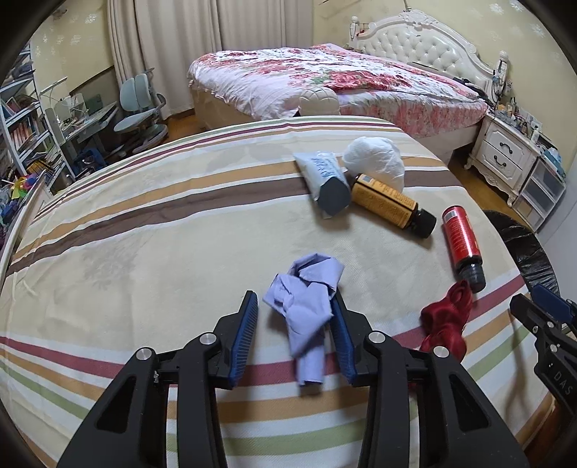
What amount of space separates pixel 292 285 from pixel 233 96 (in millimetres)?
728

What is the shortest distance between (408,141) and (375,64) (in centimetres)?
131.4

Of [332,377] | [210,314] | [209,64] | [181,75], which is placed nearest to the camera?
[332,377]

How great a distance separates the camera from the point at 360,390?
3.61 inches

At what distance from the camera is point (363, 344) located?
0.248 ft

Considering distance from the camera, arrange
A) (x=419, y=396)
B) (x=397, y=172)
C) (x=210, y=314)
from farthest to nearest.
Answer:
1. (x=397, y=172)
2. (x=210, y=314)
3. (x=419, y=396)

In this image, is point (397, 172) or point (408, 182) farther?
point (408, 182)

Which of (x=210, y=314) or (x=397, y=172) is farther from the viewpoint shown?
(x=397, y=172)

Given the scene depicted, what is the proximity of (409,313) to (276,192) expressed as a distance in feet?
0.459

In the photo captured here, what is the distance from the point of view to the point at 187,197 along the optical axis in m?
0.192

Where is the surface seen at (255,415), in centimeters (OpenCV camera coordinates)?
(-1.8, 8.8, 8.5)

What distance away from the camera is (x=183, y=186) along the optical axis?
0.205 m

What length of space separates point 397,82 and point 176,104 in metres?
2.461

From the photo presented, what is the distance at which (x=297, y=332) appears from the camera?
97mm

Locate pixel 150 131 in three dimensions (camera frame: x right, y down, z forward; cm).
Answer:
(-145.2, -114.5, 173.0)

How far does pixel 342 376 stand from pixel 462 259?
0.114 metres

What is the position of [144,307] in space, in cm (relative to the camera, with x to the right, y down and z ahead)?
(-10.1, 4.5, 12.3)

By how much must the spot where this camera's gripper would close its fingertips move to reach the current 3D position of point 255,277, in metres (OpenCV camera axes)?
(-0.023, -0.013, 0.007)

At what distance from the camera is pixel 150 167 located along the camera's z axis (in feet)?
0.796

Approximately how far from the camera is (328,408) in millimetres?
87

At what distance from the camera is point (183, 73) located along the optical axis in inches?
67.78

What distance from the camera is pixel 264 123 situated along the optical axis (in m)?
0.296

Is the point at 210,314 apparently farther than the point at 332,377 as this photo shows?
Yes

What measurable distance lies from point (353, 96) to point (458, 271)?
54.9 cm

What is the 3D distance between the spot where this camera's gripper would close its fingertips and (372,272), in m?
0.055

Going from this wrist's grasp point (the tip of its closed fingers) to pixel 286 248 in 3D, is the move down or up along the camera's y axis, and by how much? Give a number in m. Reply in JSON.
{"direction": "up", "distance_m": 0.030}

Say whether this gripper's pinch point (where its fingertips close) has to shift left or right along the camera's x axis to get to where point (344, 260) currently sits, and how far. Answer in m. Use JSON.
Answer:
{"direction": "right", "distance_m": 0.035}
